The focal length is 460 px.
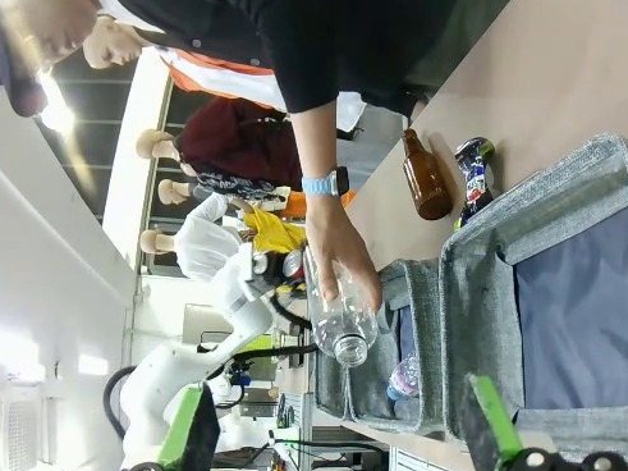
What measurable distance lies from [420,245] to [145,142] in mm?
1904

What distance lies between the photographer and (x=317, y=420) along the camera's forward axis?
2.410 m

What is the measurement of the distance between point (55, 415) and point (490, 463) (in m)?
3.957

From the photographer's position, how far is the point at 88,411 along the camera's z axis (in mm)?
3944

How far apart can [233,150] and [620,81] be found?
200.5cm

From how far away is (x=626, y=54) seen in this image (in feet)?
1.071

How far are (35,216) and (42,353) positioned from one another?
3.397 ft

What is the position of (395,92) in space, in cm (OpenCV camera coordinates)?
(15.3, -27.1, 83.7)

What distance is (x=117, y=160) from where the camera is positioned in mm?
6181

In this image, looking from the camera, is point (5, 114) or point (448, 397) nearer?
point (448, 397)

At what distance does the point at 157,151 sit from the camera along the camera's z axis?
231.1 cm

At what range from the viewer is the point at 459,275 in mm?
500

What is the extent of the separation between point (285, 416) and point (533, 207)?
106.44 inches

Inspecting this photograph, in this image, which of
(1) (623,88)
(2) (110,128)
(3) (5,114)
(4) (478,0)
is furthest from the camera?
(2) (110,128)

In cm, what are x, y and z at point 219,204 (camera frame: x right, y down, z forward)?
(-57.5, -19.4, 276.4)

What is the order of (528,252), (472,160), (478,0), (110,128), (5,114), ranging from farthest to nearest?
1. (110,128)
2. (5,114)
3. (478,0)
4. (472,160)
5. (528,252)

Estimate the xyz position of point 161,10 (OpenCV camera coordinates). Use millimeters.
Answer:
(-231, -344, 620)

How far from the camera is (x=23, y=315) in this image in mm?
2767

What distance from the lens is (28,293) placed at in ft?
9.364

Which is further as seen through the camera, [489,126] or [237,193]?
[237,193]

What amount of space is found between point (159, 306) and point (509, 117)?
6149mm

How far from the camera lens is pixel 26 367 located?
2.722m

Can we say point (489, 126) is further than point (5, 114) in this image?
No
